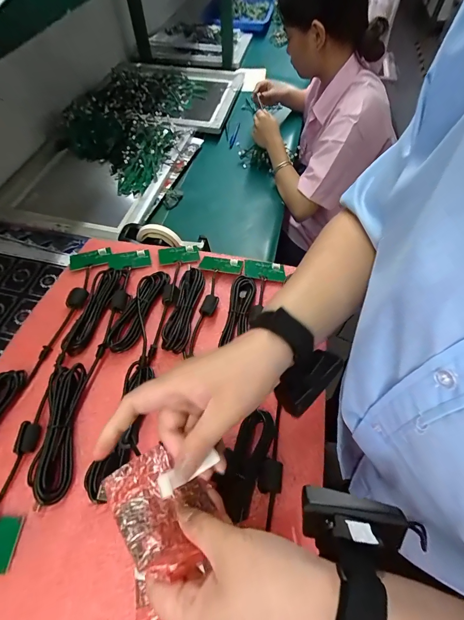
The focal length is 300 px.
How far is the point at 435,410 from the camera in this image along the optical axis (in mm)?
179

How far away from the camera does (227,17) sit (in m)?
1.339

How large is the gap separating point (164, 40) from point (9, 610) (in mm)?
1858

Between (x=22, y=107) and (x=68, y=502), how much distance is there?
0.990 meters

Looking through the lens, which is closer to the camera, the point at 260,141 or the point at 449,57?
the point at 449,57

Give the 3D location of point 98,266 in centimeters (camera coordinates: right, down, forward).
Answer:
(-22.1, -7.2, 50.7)

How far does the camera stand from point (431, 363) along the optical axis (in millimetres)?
180

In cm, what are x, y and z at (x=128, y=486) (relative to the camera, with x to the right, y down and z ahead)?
(-8.4, 14.2, 24.6)

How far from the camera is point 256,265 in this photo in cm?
52.2

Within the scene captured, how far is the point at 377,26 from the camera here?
2.340 ft

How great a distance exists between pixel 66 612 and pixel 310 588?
25.3cm

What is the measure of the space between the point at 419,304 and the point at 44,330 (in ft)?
1.534

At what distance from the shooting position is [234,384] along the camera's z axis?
0.234 meters

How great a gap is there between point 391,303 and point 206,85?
4.213 feet

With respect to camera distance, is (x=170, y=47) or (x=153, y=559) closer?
(x=153, y=559)

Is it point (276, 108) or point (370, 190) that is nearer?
point (370, 190)

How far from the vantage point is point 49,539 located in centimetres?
31.0

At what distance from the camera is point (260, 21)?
1.616 metres

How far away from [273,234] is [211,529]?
698 mm

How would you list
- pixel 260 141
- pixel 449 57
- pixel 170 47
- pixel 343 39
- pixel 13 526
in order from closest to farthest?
pixel 449 57
pixel 13 526
pixel 343 39
pixel 260 141
pixel 170 47

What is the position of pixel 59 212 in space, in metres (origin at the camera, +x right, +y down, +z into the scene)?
(-0.473, -0.265, 0.834)

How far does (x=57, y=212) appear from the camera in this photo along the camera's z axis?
2.730 feet

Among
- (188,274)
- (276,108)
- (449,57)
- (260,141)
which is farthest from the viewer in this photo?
(276,108)
